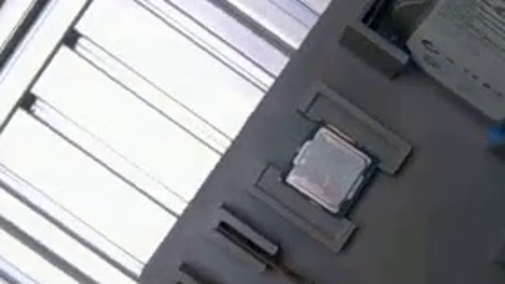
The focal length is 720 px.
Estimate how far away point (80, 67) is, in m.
0.36
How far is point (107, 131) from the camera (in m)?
0.36
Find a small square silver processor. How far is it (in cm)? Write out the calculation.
Location: (330, 169)
Opposite edges: (301, 150), (358, 188)
Span in pixels = √((358 - 301)² + (188 - 150)²) = 69 px
True span ≈ 3.3 cm
Depth = focal length · true span / span in pixels = 720 · 3.3 / 69 = 34.4 cm
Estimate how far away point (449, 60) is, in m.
0.31
